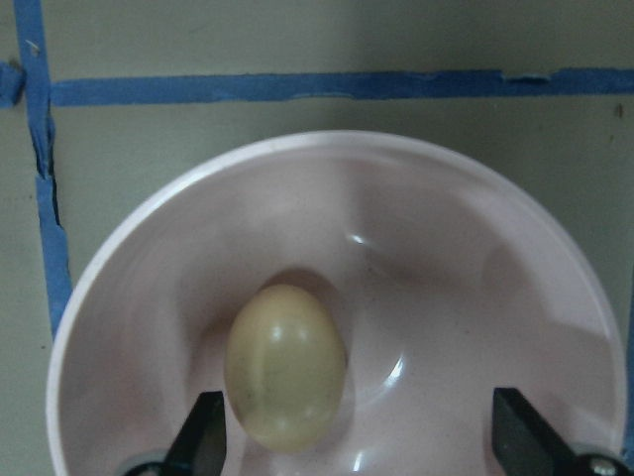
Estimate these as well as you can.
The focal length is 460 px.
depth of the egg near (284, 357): 6 inches
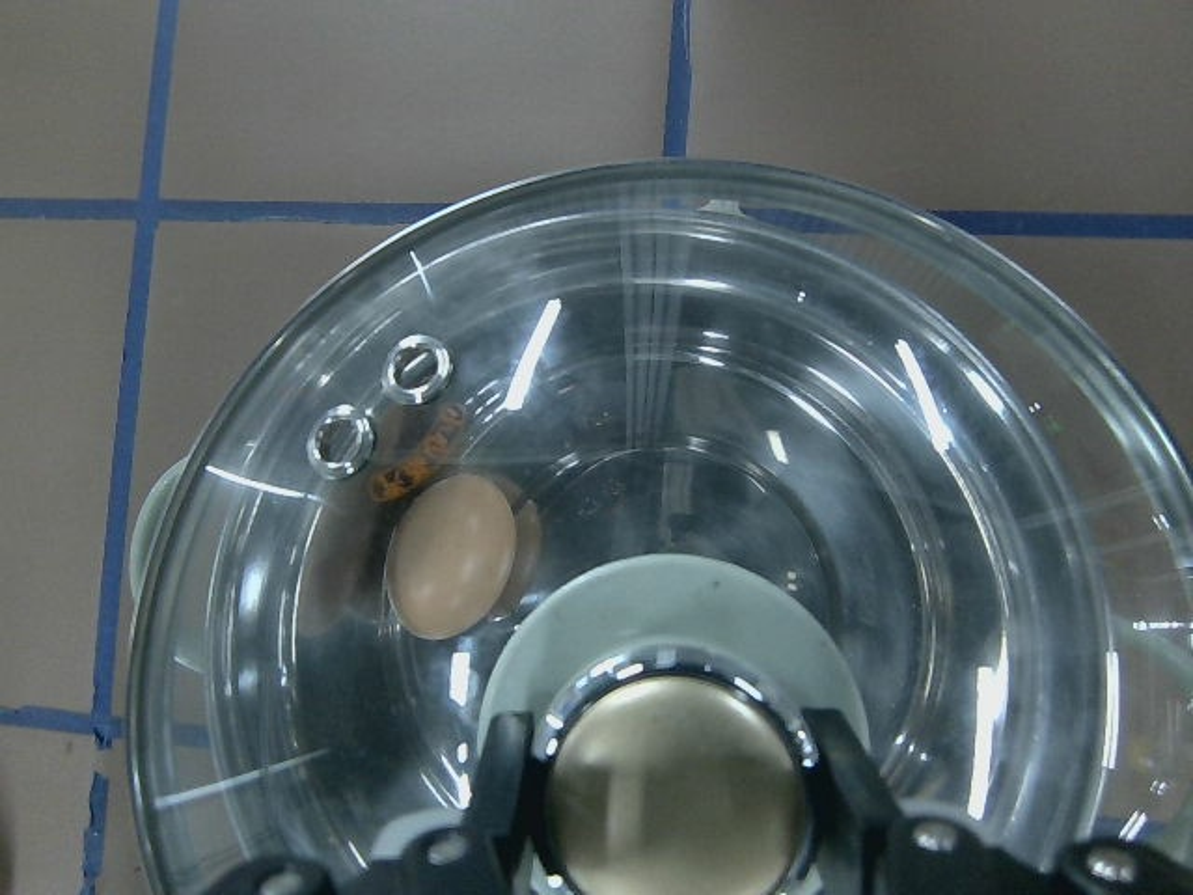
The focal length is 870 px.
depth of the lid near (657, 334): 10 inches
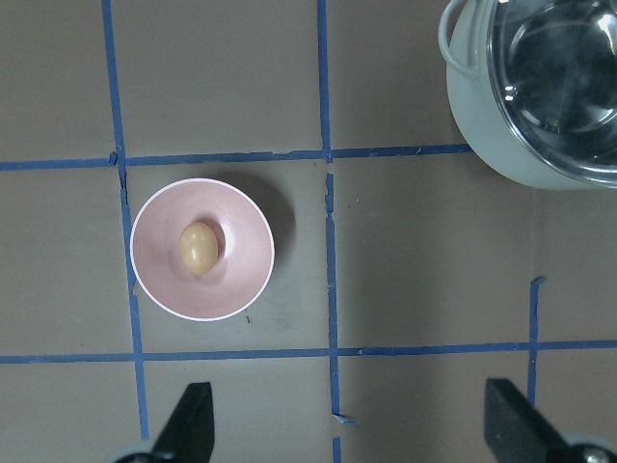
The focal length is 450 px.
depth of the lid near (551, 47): 18 inches
